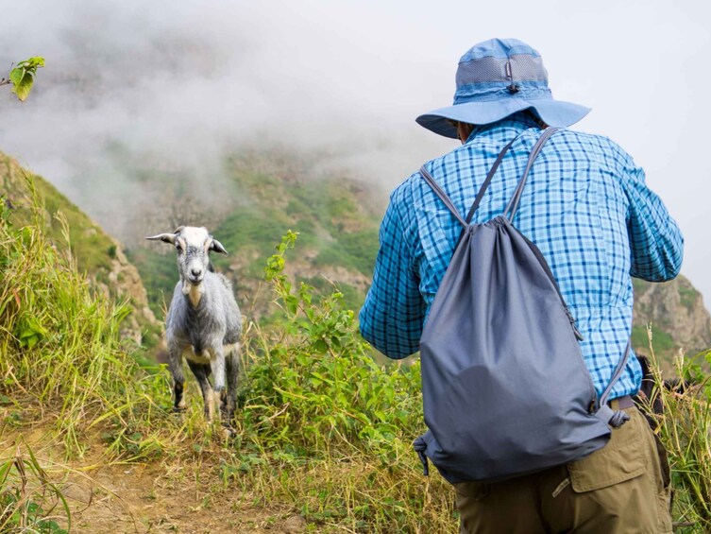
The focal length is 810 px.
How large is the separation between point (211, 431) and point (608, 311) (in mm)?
4001

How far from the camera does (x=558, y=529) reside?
224 centimetres

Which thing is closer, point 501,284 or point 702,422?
point 501,284

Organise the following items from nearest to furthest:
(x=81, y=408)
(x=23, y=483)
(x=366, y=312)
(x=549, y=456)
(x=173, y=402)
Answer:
(x=549, y=456) → (x=366, y=312) → (x=23, y=483) → (x=81, y=408) → (x=173, y=402)

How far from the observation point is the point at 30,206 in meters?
6.56

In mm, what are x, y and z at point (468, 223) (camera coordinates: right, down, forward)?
(325, -125, 2327)

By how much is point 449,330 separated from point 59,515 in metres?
2.61

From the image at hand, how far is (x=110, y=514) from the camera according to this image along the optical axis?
4.35 meters

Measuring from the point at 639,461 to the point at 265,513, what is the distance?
293cm

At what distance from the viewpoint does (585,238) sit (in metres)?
2.27

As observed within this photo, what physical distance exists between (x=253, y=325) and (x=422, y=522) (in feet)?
10.4

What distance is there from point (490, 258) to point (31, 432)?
13.9ft

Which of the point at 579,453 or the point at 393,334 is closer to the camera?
the point at 579,453

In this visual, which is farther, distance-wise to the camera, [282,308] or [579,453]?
[282,308]

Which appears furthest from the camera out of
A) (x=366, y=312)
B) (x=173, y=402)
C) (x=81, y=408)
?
(x=173, y=402)

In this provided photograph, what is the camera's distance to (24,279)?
604cm

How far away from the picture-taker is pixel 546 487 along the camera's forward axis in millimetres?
2172

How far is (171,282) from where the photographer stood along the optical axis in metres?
64.5

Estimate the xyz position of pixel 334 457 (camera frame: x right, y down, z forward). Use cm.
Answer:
(-14, 126, 536)

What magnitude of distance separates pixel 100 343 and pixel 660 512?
474 cm

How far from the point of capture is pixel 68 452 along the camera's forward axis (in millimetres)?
5221

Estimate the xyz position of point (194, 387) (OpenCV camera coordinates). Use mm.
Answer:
(-1582, 1184, 7940)

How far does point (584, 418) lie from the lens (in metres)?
2.07
